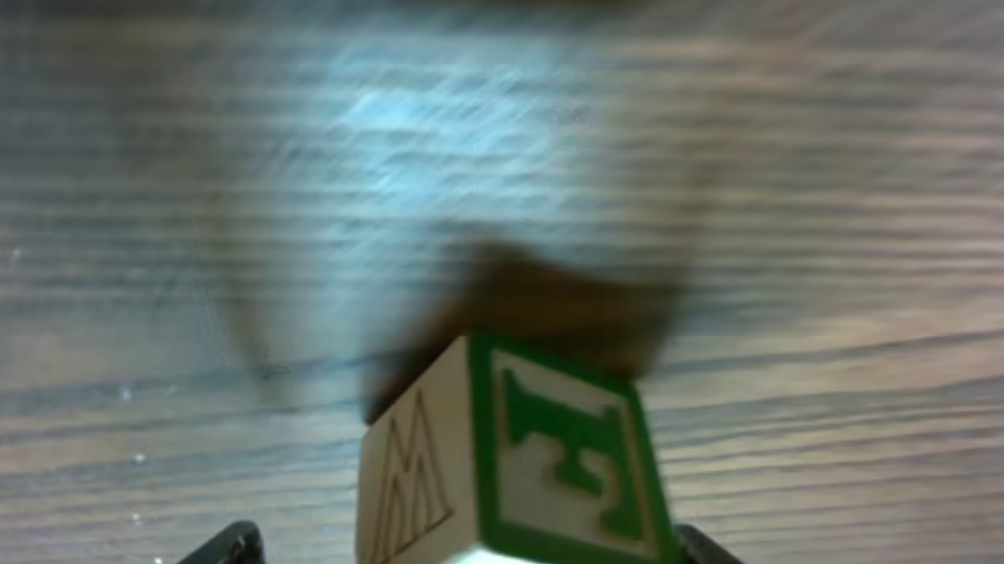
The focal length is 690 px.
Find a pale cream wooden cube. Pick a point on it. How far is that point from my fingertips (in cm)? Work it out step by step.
Where the fingertips would meet: at (455, 561), depth ~ 9.5 cm
Pale cream wooden cube: at (513, 526), depth ~ 7.4 cm
Ahead = object depth - fingertip depth = 7.4 - 9.5 = -2.1 cm
Right of the fingertips ~ 0.6 cm
Down from the fingertips ~ -1.1 cm
Total distance = sqrt(ahead**2 + right**2 + down**2) = sqrt((-2.1)**2 + 0.6**2 + (-1.1)**2) = 2.4 cm
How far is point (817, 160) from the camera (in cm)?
7.0
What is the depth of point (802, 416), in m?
0.11
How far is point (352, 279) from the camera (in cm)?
8.1
